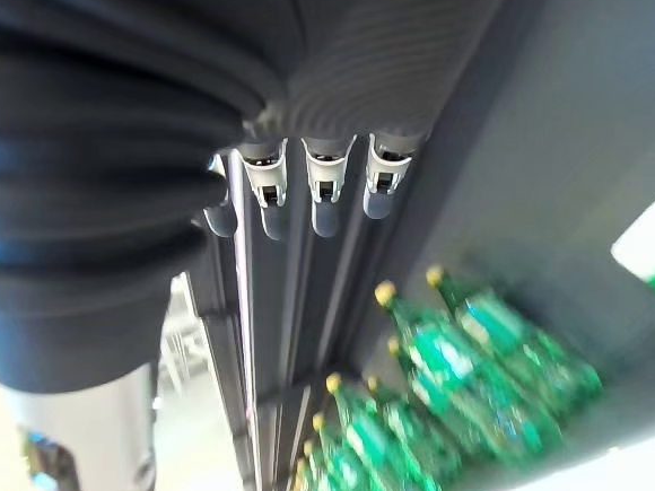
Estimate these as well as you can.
Prompt: Report the depth value at pixel <107, 348>. In cm, please.
Response: 7.2 cm

Prompt: Estimate the distance between the camera and pixel <413, 132>. In cm, please.
Response: 9.7 cm

Prompt: Need depth of pixel <155, 360> from the camera. In cm, please.
Response: 8.3 cm

Prompt: Estimate how far from the lens pixel <110, 424> is. In cm, please.
Response: 7.9 cm

Prompt: What's the depth to pixel <34, 414>? In cm, please.
Response: 7.3 cm

Prompt: Estimate the camera's range to pixel <52, 342>. In cm, please.
Response: 6.6 cm

Prompt: Now find how far pixel <155, 360> is from pixel <34, 414>. In cm, please.
Response: 2.6 cm

Prompt: How much distance separates the camera from pixel <272, 90>? In cm, please.
Response: 6.9 cm

